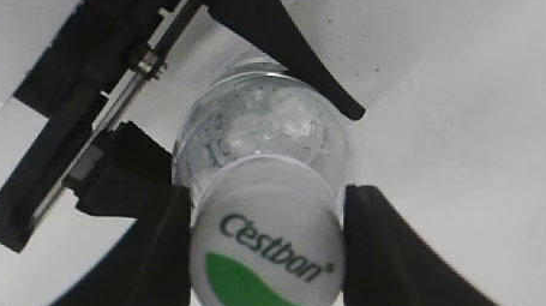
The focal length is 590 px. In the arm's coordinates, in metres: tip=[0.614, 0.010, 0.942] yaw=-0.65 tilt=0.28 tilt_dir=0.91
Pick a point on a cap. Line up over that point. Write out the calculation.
Cap: pixel (267, 256)
Going straight down, the gripper lands at: (269, 231)
Error right in the picture ≈ -0.001 m
Error up in the picture ≈ -0.001 m
Picture right, in the arm's axes = (cos(yaw), sin(yaw)) = (cos(-0.65), sin(-0.65)) = (0.796, -0.605)
Picture up, in the arm's axes = (-sin(yaw), cos(yaw)) = (0.605, 0.796)
Move = error right · picture right + error up · picture up = -0.001 · (0.796, -0.605) + (-0.001) · (0.605, 0.796) = (-0.001, 0.000) m
Goal = tip + move = (0.614, 0.010) + (-0.001, 0.000) = (0.613, 0.010) m
Length of the move = √((-0.001)² + 0.000²) = 0.001 m
Lined up before moving (within 0.02 m)? 0.001 < 0.02, so yes
